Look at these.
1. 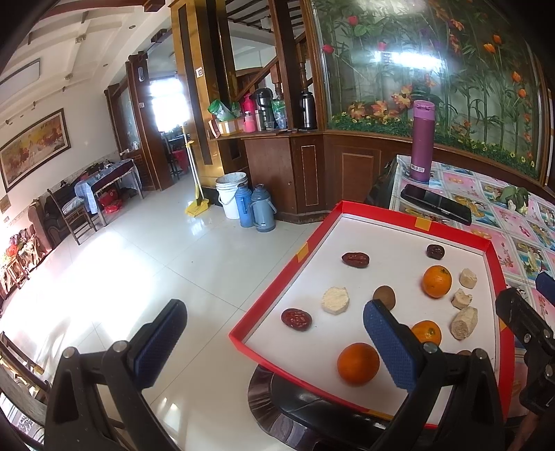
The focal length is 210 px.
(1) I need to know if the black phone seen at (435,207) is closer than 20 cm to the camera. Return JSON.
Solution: {"result": false}
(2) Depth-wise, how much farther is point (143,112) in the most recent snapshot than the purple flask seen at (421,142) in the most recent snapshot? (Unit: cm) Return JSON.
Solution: {"result_cm": 203}
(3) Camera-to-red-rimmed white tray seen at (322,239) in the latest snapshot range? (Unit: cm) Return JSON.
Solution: {"result_cm": 28}
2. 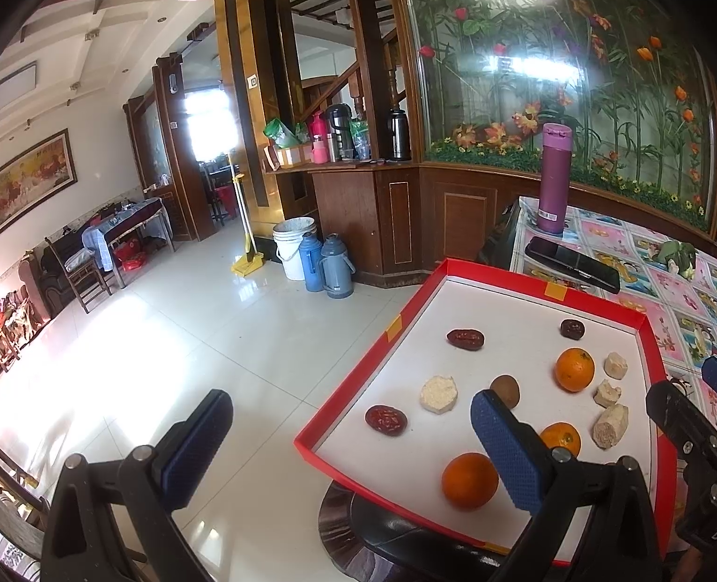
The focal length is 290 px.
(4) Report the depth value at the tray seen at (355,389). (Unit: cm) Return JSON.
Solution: {"result_cm": 20}
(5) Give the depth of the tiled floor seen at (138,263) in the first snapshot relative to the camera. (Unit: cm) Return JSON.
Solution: {"result_cm": 161}
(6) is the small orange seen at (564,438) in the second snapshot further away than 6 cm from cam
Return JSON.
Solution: {"result": true}
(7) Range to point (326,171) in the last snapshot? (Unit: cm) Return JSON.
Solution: {"result_cm": 153}
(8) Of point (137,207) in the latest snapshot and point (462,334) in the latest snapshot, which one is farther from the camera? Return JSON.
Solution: {"result": "point (137,207) in the latest snapshot"}
